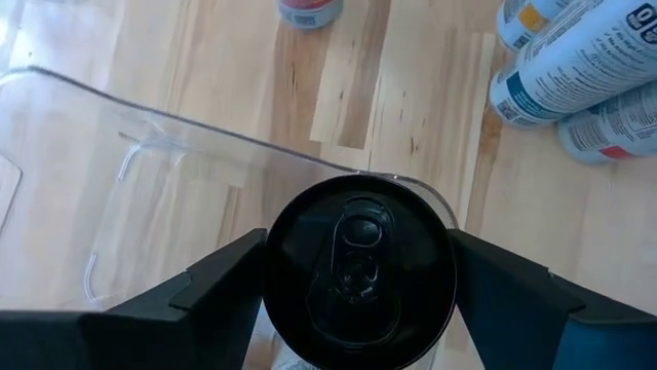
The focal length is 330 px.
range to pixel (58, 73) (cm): 28
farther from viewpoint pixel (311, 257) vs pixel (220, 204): pixel (220, 204)
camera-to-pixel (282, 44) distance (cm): 27
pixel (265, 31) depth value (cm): 27
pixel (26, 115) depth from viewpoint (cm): 28
